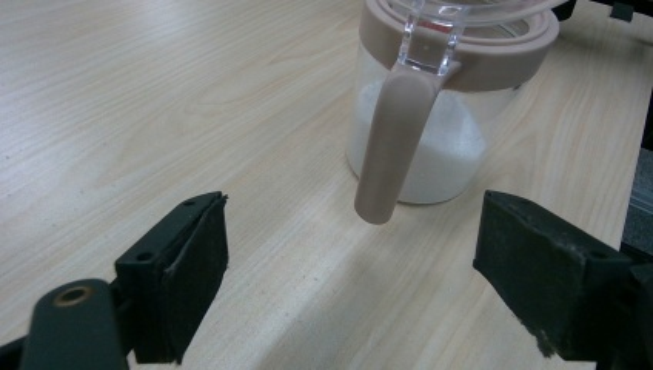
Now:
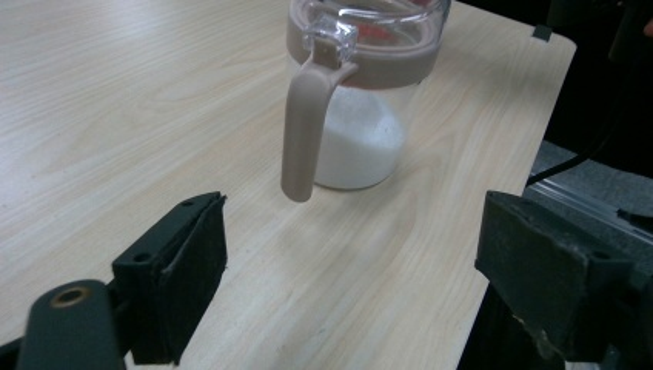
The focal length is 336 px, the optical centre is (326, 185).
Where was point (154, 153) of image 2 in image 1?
[205, 163]
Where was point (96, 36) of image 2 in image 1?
[137, 35]
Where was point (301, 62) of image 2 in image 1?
[382, 59]
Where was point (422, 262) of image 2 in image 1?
hidden
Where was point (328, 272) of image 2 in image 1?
[410, 305]
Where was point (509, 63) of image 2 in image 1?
[586, 49]
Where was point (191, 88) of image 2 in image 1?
[238, 89]
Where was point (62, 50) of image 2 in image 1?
[105, 51]
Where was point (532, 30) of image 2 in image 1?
[608, 9]
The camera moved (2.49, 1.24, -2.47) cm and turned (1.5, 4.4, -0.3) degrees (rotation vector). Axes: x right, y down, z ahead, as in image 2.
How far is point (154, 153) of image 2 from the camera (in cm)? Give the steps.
Match in image 1: (205, 163)
Lens distortion: small
Corrected for the turn = (205, 163) rotated by (-1.5, -4.4, 0.3) degrees = (175, 171)
Disparity in x = 175 - 154 = 21 px
Pixels from centre = 175 - 326 = -151 px
Depth = (focal length * move right - pixels from centre * move ahead) / disparity = (336 * 2.49 - (-151) * (-2.47)) / 21 = (836.64 - 372.97) / 21 = 463.67 / 21 = 22.1 cm
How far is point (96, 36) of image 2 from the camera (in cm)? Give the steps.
Match in image 1: (137, 35)
Lens distortion: small
Corrected for the turn = (137, 35) rotated by (-1.5, -4.4, 0.3) degrees = (105, 37)
Disparity in x = 105 - 96 = 9 px, too small to triangulate
Depth ≈ 30.4 cm
